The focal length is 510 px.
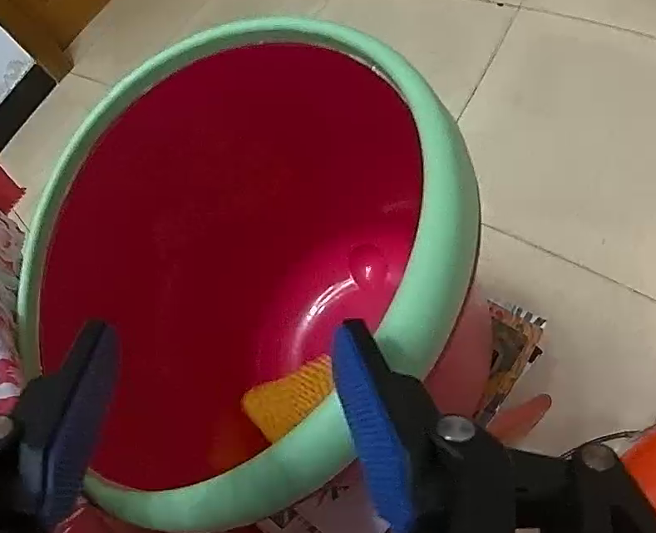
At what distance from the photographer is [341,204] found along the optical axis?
373 mm

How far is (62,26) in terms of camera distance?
1.712 metres

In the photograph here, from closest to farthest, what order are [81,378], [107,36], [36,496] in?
[36,496]
[81,378]
[107,36]

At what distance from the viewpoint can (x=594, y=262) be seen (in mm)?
650

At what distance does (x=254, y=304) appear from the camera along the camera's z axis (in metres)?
0.420

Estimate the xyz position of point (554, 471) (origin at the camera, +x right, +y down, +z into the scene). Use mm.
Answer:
(43, 38, 82)

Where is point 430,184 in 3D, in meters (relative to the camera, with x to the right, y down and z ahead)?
(0.033, -0.025, 0.159)

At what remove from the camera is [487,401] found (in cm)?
37.8

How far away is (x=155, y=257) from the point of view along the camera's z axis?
0.335 metres

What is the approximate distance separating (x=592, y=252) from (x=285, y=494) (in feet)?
2.132

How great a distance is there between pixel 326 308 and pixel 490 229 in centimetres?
42.1

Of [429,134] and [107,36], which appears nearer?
[429,134]

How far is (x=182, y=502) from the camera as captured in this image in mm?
146

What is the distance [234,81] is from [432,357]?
0.201m

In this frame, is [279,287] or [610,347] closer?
[279,287]

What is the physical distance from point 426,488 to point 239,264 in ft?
1.081

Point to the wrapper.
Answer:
(291,406)

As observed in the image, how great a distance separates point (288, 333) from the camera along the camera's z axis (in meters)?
0.422
